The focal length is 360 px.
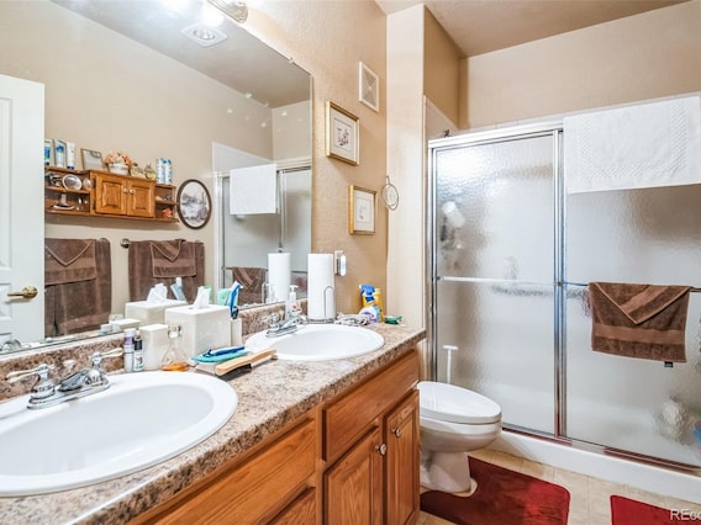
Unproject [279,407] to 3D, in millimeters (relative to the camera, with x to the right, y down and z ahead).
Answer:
(-140, 288, 726)

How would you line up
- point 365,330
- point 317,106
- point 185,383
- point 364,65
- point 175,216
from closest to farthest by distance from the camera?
point 185,383
point 175,216
point 365,330
point 317,106
point 364,65

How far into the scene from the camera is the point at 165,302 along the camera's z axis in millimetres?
1093

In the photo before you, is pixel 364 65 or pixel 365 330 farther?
pixel 364 65

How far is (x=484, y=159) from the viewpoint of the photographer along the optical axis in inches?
83.8

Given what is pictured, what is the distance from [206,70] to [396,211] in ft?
4.37

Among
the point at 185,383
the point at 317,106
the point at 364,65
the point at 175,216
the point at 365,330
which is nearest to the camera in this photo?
the point at 185,383

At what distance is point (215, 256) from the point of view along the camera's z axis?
126cm

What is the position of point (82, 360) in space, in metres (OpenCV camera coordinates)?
(-0.64, 0.23, 0.88)

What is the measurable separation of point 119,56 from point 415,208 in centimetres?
161

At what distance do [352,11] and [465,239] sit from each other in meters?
1.39

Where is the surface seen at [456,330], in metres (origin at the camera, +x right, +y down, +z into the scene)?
(0.66, 0.43, 2.26)

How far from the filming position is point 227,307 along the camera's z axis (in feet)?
3.69

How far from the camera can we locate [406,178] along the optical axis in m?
2.23

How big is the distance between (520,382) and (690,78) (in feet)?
6.85

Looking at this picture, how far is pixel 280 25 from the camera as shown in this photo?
148 centimetres

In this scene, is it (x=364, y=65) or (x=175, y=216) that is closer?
(x=175, y=216)

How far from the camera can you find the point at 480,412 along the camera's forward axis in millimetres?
1652

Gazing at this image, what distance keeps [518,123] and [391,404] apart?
2260 millimetres

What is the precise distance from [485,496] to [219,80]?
2100mm

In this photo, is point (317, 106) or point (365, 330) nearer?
point (365, 330)

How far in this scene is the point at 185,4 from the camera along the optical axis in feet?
3.79

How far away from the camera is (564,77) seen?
2.46 metres
